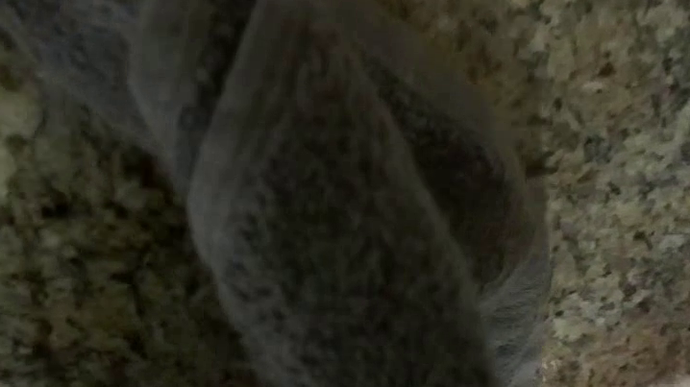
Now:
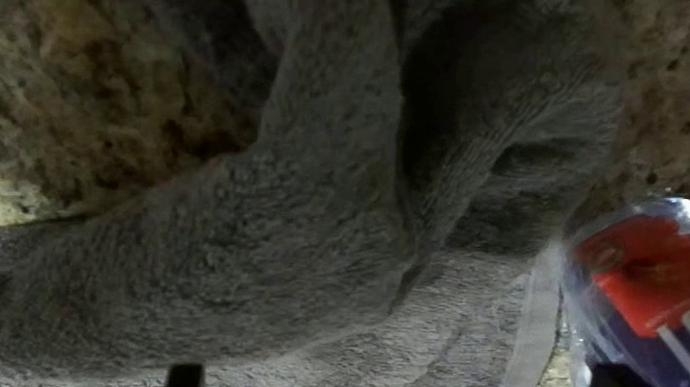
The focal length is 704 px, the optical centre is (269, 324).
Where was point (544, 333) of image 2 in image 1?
out of view
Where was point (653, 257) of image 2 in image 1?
out of view
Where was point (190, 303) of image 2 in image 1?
out of view
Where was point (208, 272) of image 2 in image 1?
out of view
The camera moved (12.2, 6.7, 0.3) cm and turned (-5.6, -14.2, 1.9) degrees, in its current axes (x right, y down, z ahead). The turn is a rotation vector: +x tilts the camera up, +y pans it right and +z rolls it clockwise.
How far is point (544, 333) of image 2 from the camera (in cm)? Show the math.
In image 1: out of view, so can't triangulate
Depth by eye ≈ 35.0 cm
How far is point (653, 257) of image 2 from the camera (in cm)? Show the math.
In image 1: out of view, so can't triangulate
Depth by eye ≈ 28.2 cm
